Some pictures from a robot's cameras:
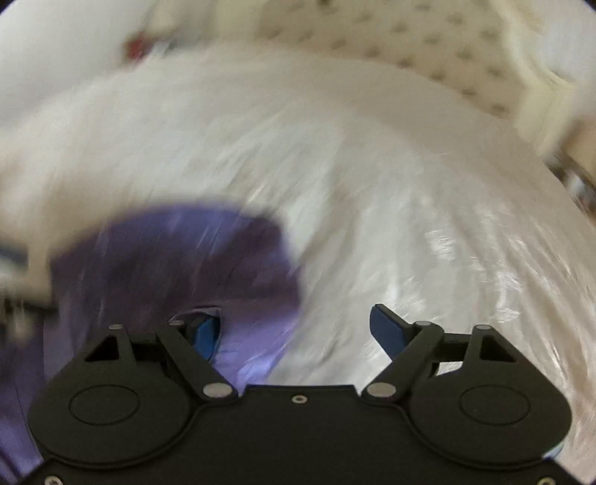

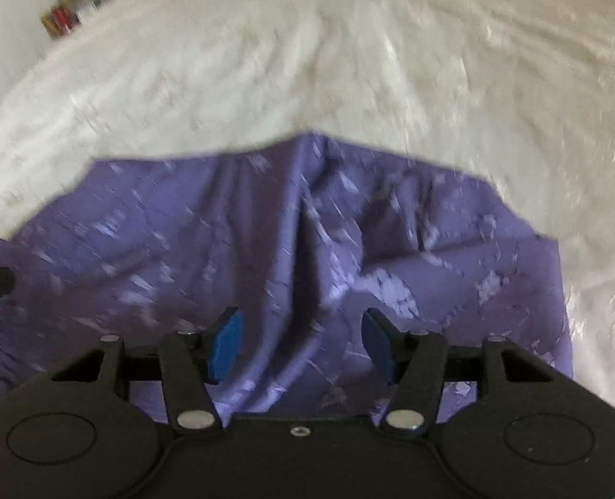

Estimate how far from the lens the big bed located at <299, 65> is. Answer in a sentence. The depth at the big bed located at <299, 65> is 374 mm.
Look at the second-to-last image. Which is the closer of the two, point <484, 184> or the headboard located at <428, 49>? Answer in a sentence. Weighing point <484, 184> against the headboard located at <428, 49> for camera distance, the nearer is point <484, 184>.
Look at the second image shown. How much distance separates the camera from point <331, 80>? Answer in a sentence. The photo places point <331, 80> at a depth of 338 mm.
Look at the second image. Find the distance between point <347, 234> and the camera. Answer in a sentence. The depth at point <347, 234> is 206 mm.
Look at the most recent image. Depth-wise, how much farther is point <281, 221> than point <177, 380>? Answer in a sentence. Relative to the camera, point <281, 221> is deeper than point <177, 380> by 152 mm.
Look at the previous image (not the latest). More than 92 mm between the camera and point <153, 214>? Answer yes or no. yes
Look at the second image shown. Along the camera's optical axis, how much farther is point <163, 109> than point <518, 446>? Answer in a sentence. How much farther point <163, 109> is than point <518, 446> from the camera: 323 mm.
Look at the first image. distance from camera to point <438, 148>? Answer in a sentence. Relative to the camera, point <438, 148> sits at a depth of 537 mm.
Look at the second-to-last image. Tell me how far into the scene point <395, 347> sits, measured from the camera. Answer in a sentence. The distance from the camera to point <395, 347> is 103 mm.
